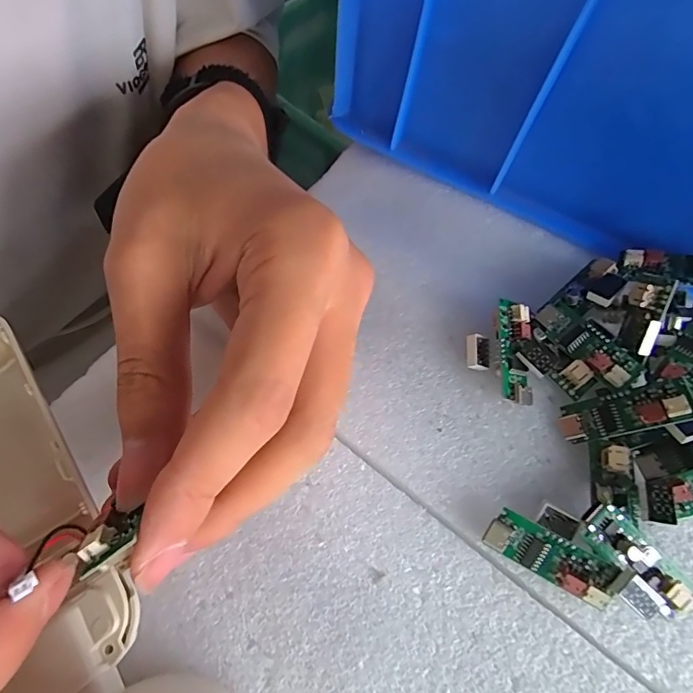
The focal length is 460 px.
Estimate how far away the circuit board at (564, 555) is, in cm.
14.0
